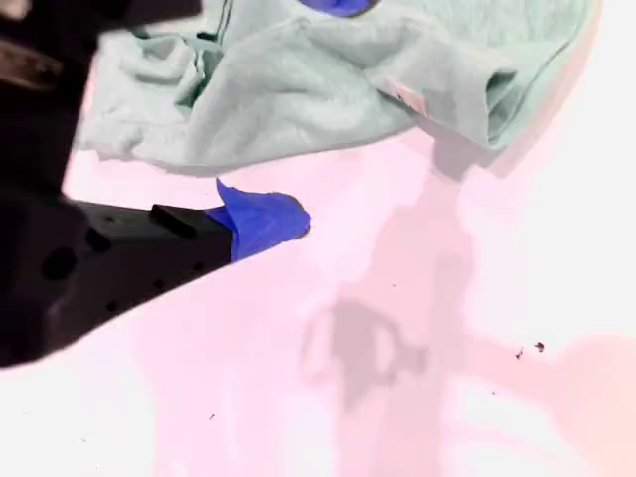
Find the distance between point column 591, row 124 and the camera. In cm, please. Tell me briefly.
13.4 centimeters, roughly.
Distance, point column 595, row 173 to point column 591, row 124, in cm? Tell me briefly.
Straight line: 1.7 centimeters.
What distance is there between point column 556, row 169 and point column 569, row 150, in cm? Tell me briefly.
Close to 0.7 centimeters.
